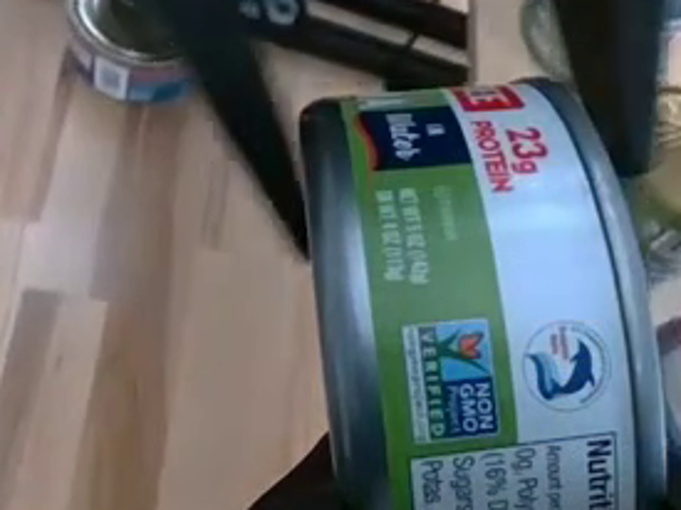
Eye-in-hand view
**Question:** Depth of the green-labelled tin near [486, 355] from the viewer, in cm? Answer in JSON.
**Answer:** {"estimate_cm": 8.1}

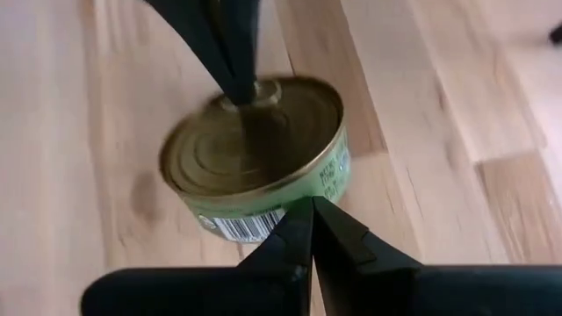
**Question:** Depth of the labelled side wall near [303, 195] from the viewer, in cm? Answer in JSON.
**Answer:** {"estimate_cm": 11.0}

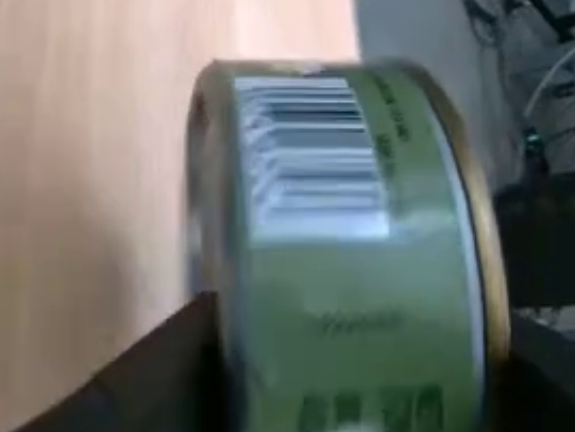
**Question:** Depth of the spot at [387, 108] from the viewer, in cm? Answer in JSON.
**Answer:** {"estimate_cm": 9.4}

